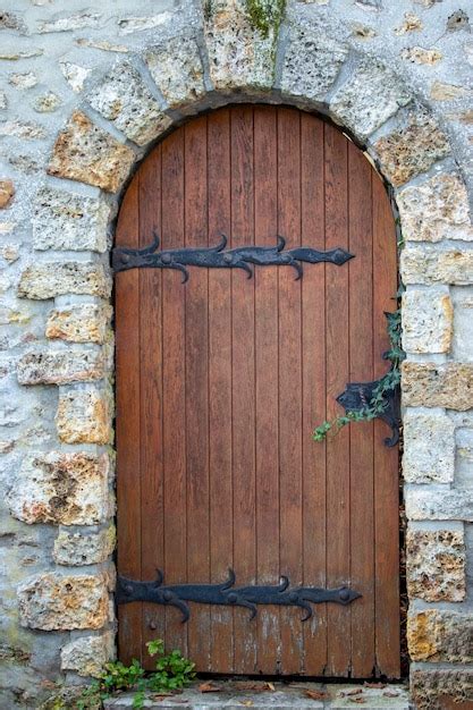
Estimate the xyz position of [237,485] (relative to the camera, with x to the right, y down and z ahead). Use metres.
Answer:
(0.00, 0.55, 4.30)

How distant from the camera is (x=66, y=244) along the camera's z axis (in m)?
4.14

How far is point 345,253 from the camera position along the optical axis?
422 centimetres

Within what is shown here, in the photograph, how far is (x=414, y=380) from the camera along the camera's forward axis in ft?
13.0

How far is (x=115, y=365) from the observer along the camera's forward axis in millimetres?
4348

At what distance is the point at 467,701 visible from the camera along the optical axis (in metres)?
3.96

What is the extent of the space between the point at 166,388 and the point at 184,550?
27.3 inches

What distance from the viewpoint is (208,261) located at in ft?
14.1

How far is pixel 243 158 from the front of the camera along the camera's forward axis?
430 cm

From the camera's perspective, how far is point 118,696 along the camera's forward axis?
416 cm

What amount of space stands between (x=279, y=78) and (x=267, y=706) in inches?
98.3

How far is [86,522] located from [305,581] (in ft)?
3.12

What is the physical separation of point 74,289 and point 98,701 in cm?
166

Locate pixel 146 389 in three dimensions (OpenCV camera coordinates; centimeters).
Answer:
(-38, 15, 434)

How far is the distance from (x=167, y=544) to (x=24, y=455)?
721mm

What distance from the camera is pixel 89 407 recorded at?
4125 mm

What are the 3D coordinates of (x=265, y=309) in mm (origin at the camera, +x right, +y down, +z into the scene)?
(124, -193, 4277)

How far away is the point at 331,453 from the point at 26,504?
1.27 m
